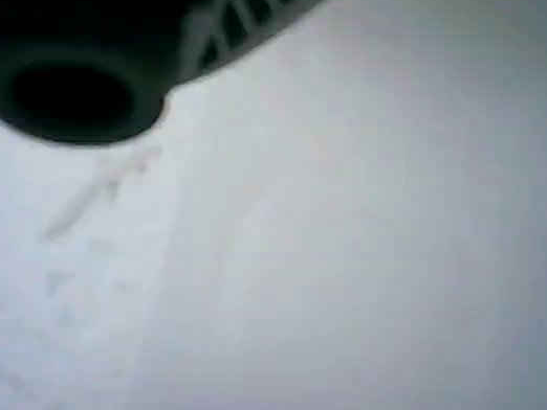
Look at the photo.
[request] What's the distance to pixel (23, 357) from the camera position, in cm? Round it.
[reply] 24 cm
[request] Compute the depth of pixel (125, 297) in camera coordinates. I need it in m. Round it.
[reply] 0.24 m
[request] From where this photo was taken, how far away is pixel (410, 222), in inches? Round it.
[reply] 10 in
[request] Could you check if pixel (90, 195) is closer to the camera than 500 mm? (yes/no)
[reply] yes
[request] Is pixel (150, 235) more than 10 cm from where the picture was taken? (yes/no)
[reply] yes
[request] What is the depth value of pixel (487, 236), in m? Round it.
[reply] 0.25 m
